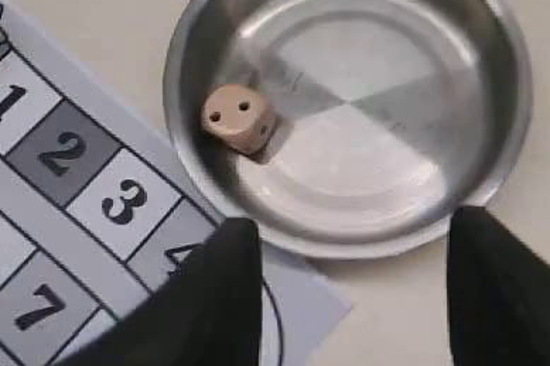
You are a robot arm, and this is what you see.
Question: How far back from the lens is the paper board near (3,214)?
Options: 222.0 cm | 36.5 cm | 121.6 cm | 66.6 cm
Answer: 36.5 cm

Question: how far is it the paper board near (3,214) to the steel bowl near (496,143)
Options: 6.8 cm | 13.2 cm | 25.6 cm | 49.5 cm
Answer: 25.6 cm

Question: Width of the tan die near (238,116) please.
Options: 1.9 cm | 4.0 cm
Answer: 4.0 cm

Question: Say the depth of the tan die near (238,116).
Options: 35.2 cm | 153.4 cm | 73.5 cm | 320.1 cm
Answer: 35.2 cm

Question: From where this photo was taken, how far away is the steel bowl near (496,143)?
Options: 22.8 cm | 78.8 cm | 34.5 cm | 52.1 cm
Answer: 34.5 cm

